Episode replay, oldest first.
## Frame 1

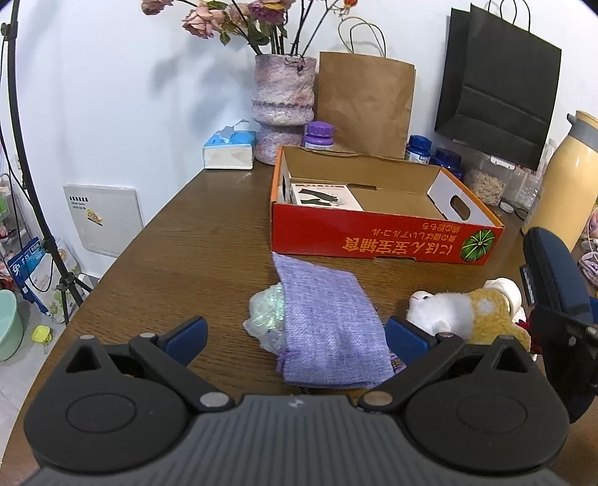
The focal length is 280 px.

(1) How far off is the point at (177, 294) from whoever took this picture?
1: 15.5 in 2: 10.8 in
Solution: 2
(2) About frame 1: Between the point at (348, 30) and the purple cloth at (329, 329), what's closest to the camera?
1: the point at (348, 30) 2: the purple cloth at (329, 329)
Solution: 2
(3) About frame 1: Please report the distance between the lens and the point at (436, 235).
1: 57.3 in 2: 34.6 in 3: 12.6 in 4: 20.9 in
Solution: 3
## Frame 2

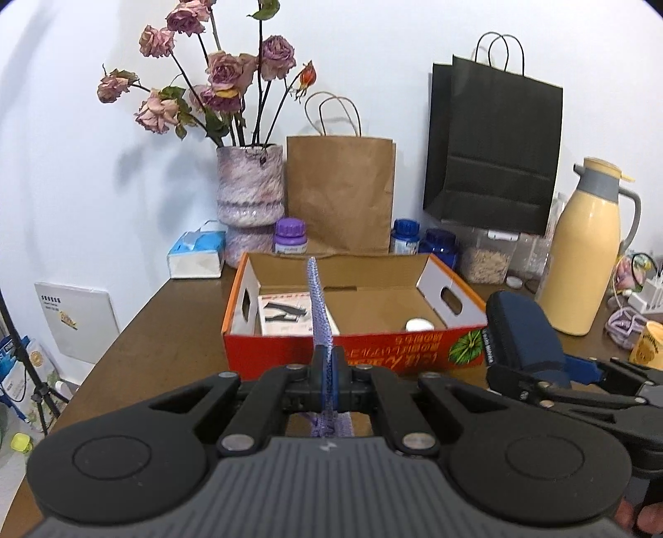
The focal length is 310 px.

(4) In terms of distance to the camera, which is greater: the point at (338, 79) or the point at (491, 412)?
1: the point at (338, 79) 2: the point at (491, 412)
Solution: 1
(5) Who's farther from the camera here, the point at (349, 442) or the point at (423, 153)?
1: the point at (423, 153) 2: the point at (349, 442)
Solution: 1
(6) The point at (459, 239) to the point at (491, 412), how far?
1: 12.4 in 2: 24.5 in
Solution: 2
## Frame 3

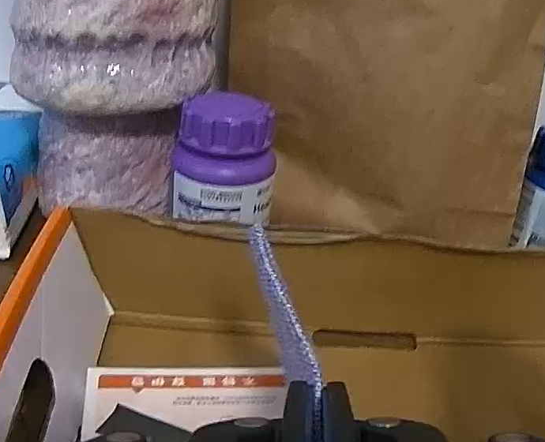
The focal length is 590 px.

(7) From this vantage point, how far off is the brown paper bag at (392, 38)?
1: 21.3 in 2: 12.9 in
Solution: 2
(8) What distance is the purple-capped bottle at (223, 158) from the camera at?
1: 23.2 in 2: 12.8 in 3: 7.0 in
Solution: 2
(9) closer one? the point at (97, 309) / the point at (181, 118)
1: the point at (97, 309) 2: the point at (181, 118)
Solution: 1
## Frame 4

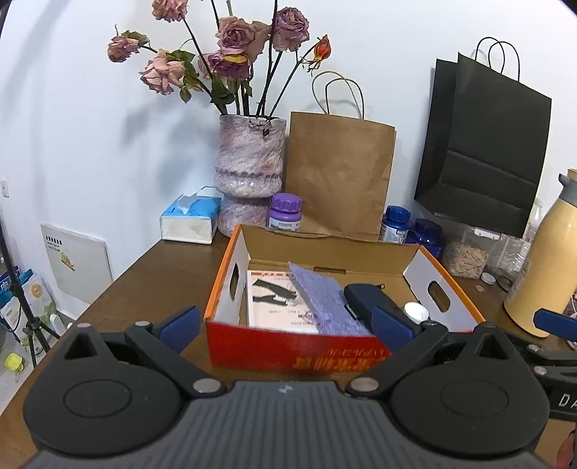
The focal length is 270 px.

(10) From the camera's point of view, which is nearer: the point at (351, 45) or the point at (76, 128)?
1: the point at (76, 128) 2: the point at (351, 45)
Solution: 2
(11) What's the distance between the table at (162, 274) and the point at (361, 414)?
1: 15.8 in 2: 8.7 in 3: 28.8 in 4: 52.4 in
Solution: 1
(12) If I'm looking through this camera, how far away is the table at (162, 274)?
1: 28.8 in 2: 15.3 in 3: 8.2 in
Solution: 2
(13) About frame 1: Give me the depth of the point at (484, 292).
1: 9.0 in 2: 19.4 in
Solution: 1
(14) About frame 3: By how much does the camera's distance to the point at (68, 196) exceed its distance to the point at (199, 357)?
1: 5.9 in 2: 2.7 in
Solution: 2
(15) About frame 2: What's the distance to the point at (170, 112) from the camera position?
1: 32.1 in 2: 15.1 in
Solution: 2
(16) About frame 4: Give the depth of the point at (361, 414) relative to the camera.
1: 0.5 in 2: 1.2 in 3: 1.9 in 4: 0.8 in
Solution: 3
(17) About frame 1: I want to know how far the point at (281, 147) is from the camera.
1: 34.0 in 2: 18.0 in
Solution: 2
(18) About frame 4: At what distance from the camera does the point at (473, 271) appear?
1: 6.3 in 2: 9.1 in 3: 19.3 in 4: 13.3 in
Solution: 3
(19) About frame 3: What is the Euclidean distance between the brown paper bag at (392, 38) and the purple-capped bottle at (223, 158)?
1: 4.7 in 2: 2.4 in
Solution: 1
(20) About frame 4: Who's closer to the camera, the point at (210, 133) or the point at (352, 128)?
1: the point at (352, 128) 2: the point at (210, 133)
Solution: 1
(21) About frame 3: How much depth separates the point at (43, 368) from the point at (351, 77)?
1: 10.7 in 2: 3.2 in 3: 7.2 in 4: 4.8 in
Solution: 4
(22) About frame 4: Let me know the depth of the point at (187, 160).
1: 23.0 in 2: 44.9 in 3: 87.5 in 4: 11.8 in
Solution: 1
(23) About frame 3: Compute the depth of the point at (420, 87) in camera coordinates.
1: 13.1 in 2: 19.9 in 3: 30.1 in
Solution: 1
